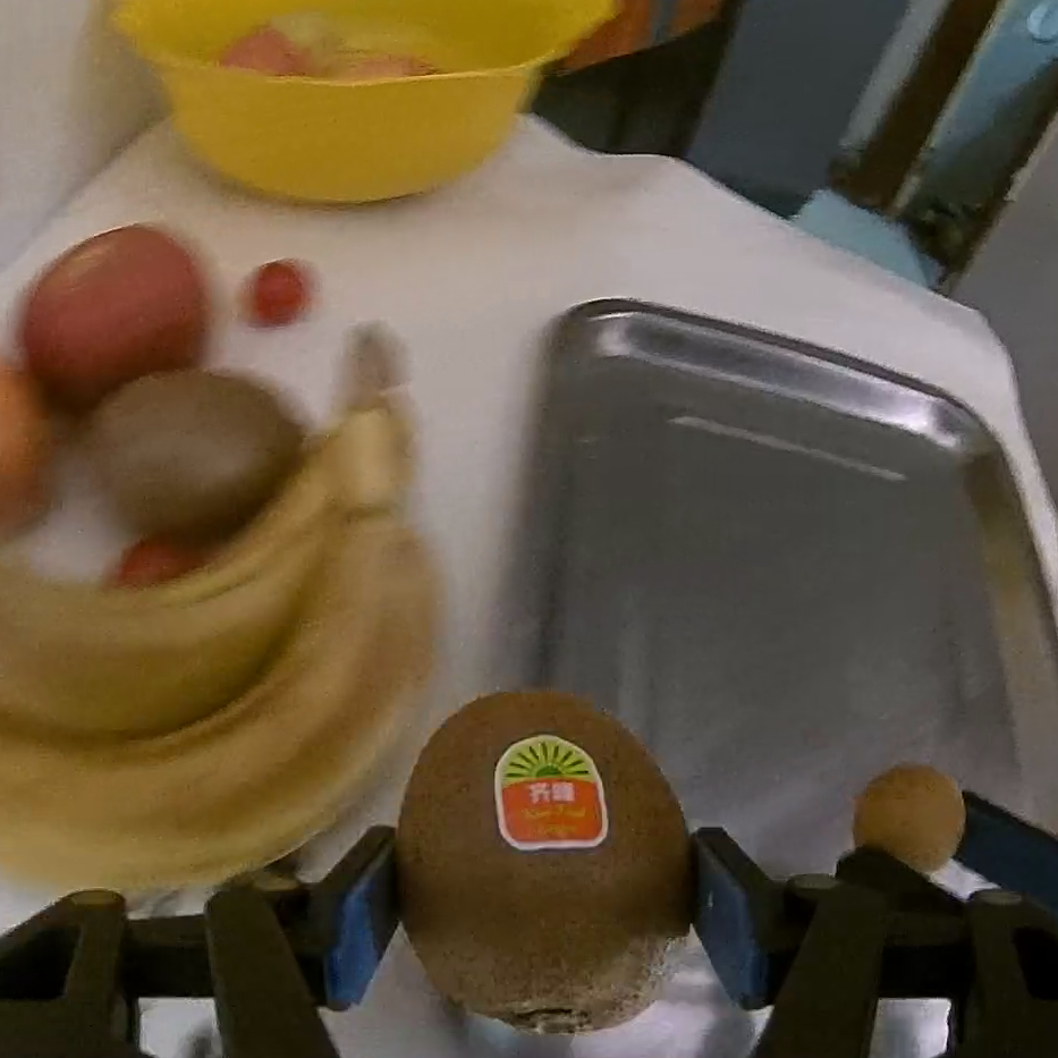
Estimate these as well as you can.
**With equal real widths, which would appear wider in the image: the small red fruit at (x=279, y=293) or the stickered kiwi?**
The stickered kiwi.

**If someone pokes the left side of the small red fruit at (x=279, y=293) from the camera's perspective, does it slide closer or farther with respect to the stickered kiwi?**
Closer.

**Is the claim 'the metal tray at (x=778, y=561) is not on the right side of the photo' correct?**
No.

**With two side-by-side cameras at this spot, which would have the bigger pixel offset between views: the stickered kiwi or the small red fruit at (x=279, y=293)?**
The stickered kiwi.

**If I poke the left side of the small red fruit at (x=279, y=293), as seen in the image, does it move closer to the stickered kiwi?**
Yes.

